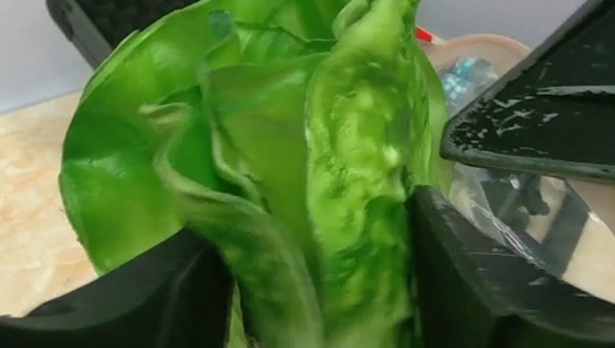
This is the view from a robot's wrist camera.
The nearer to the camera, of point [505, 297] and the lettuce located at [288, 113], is point [505, 297].
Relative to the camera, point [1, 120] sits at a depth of 61.3 centimetres.
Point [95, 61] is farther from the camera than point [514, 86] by 30.6 centimetres.
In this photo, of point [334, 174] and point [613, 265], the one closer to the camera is point [334, 174].
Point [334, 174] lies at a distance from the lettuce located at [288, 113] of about 1.4 centimetres.
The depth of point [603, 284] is 45.8 centimetres.
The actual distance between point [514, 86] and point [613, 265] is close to 37.7 centimetres.
